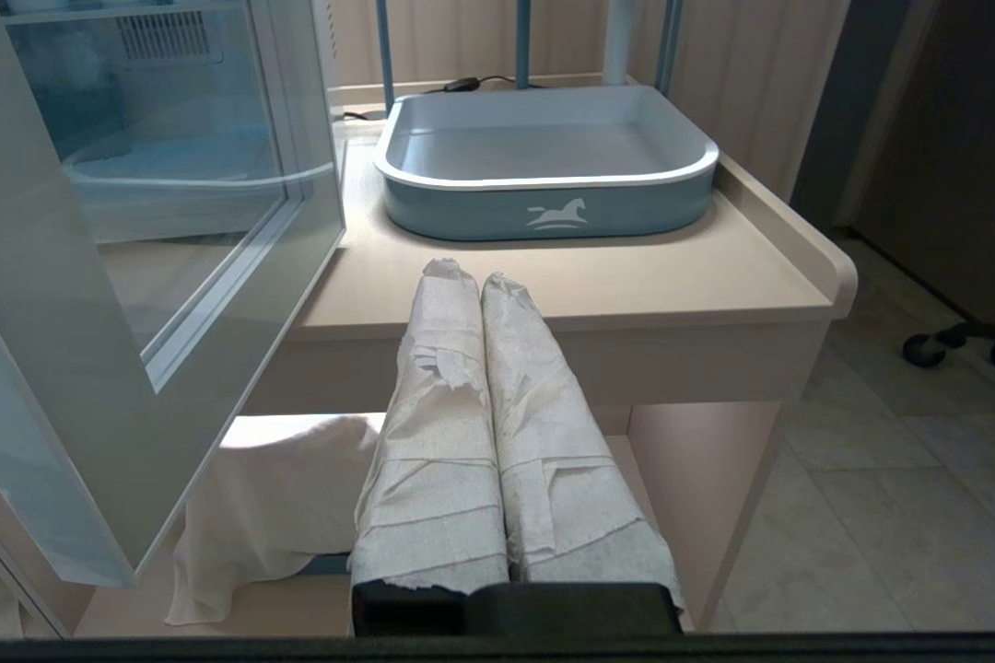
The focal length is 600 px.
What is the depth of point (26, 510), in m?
0.246
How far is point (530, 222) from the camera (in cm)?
56.2
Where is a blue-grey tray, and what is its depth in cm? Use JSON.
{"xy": [544, 165], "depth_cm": 73.4}
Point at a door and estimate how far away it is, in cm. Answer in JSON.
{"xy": [18, 305], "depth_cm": 20.4}
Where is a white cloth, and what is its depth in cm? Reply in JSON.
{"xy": [277, 497], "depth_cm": 75.0}
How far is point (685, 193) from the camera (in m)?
0.555
